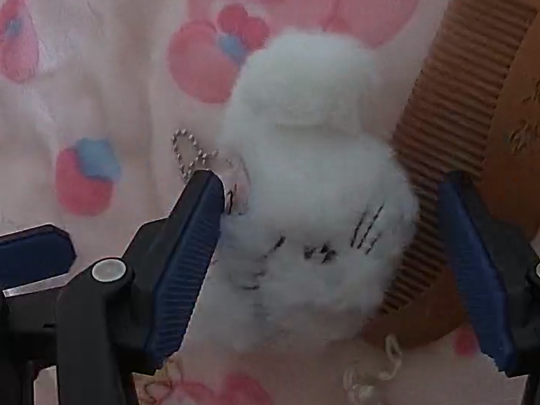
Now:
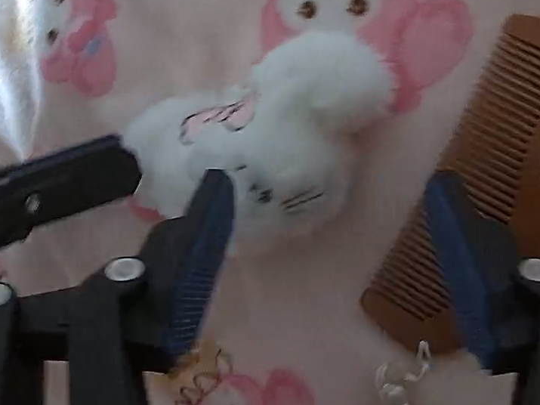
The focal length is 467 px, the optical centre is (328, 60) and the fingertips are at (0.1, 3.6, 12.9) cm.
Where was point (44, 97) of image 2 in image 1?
out of view
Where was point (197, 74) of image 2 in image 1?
[122, 48]
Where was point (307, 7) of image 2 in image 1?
out of view
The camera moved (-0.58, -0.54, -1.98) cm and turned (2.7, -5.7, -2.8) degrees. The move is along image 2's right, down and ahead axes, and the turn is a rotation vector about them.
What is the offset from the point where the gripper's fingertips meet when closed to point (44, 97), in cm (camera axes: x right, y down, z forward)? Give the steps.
Match in image 1: out of view, so can't triangulate
Estimated depth ≈ 20.7 cm
Right of the camera ≈ -14.5 cm
Down from the camera ≈ 1.9 cm
Offset = (right, down, depth) - fingertips = (-14.5, 1.9, 20.7) - (0.1, 3.6, 12.9) = (-14.6, -1.7, 7.8) cm
Between the fingers? no
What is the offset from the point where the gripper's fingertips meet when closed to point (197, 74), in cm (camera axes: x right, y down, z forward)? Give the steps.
Match in image 1: (122, 48)
Lens distortion: too large to triangulate
Estimated depth ≈ 18.3 cm
Right of the camera ≈ -5.3 cm
Down from the camera ≈ 0.6 cm
Offset = (right, down, depth) - fingertips = (-5.3, 0.6, 18.3) - (0.1, 3.6, 12.9) = (-5.4, -3.0, 5.4) cm
Between the fingers? no
